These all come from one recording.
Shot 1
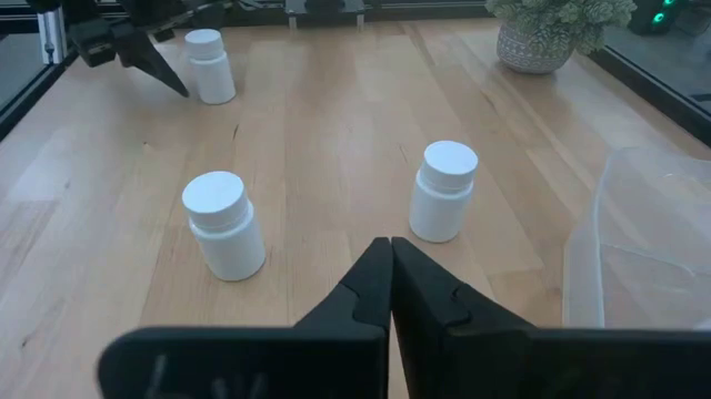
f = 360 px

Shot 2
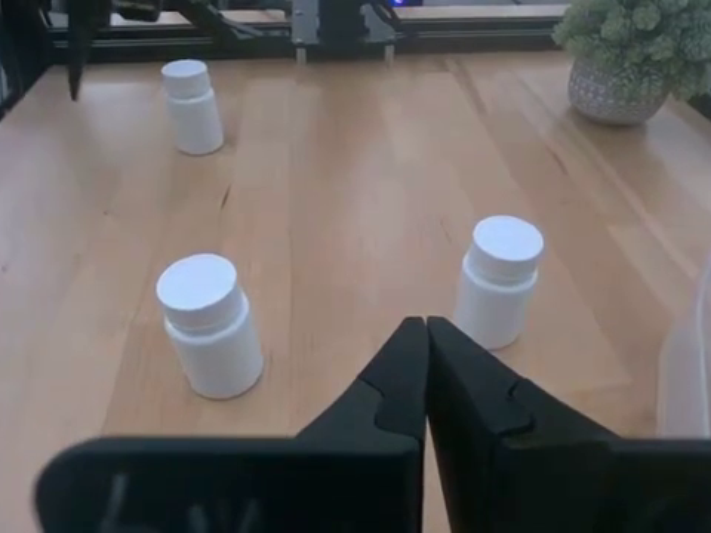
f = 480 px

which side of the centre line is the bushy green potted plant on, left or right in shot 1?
Right.
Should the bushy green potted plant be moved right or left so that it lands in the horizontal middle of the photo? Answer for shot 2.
Left.
